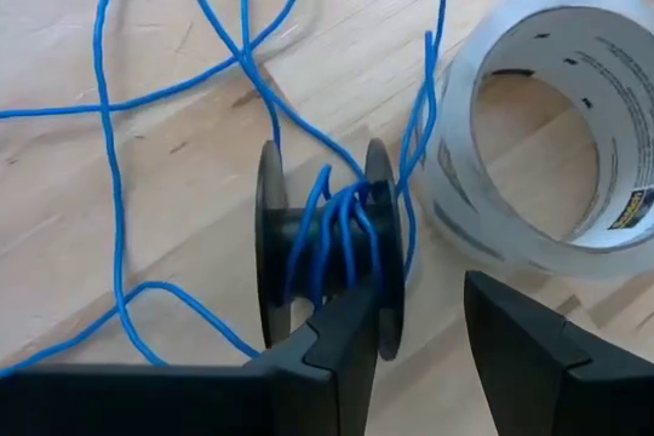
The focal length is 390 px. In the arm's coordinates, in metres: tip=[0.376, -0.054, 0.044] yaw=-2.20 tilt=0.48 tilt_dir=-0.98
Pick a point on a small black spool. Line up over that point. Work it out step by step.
Small black spool: at (323, 259)
Where the gripper would land: (383, 281)
Offset right in the picture: about -0.025 m
Offset up in the picture: about 0.008 m
Picture right, in the arm's axes = (cos(yaw), sin(yaw)) = (cos(-2.20), sin(-2.20)) = (-0.589, -0.808)
Picture up, in the arm's axes = (-sin(yaw), cos(yaw)) = (0.808, -0.589)
Move = offset right * picture right + offset up * picture up = -0.025 * (-0.589, -0.808) + 0.008 * (0.808, -0.589) = (0.021, 0.015) m
Goal = tip + move = (0.376, -0.054) + (0.021, 0.015) = (0.397, -0.039) m
Distance to move = sqrt(0.021^2 + 0.015^2) = 0.026 m
Lined up to begin with (within 0.02 m)? 0.026 >= 0.02, so no
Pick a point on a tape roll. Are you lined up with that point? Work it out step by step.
Tape roll: at (584, 135)
Where the gripper would land: (383, 281)
Offset right in the picture: about 0.090 m
Offset up in the picture: about 0.064 m
Picture right, in the arm's axes = (cos(yaw), sin(yaw)) = (cos(-2.20), sin(-2.20)) = (-0.589, -0.808)
Picture up, in the arm's axes = (-sin(yaw), cos(yaw)) = (0.808, -0.589)
Move = offset right * picture right + offset up * picture up = 0.090 * (-0.589, -0.808) + 0.064 * (0.808, -0.589) = (-0.001, -0.110) m
Goal = tip + move = (0.376, -0.054) + (-0.001, -0.110) = (0.375, -0.164) m
Distance to move = sqrt((-0.001)^2 + (-0.110)^2) = 0.110 m
Lined up (within 0.02 m)? 0.110 >= 0.02, so no
